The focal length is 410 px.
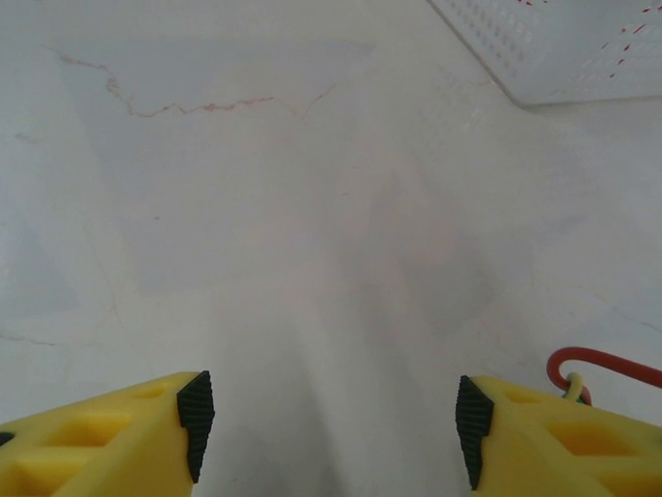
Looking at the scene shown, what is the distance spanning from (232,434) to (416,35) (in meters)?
0.331

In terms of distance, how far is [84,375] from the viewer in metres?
0.147

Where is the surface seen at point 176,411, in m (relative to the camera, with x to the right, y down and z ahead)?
(-0.029, 0.031, 0.076)

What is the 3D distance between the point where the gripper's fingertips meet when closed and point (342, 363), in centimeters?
7.7

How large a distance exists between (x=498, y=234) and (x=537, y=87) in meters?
0.131

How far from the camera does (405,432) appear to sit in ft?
0.521

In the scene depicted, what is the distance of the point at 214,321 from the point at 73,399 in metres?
0.055

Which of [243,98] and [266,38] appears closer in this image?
[243,98]

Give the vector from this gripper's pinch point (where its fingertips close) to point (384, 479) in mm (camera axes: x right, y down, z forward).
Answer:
(19, 51, 54)

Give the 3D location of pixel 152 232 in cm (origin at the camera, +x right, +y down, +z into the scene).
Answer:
(-8.1, -0.7, 18.6)

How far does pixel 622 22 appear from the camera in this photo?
0.740 feet

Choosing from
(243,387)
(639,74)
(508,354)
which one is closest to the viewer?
(243,387)

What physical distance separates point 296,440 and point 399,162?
0.166 m

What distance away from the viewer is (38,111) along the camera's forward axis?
0.698ft

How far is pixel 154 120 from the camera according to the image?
8.88 inches

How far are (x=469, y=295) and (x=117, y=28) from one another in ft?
0.907

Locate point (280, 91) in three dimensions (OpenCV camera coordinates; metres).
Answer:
(-0.031, -0.101, 0.261)

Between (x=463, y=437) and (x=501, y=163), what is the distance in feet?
0.710

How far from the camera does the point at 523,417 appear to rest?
0.071m

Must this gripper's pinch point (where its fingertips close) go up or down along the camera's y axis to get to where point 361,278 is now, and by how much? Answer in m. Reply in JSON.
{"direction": "up", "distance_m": 0.020}

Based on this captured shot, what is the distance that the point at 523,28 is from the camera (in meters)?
0.264

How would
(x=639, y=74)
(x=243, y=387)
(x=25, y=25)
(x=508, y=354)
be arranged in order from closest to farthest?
(x=243, y=387)
(x=508, y=354)
(x=25, y=25)
(x=639, y=74)

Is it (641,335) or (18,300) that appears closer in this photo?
(18,300)

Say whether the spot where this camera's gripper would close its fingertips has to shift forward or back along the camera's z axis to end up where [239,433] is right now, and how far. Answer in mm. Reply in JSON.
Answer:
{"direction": "forward", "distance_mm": 53}

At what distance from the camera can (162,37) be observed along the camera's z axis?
0.270m

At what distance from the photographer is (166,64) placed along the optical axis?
10.03 inches

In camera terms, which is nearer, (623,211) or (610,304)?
(610,304)
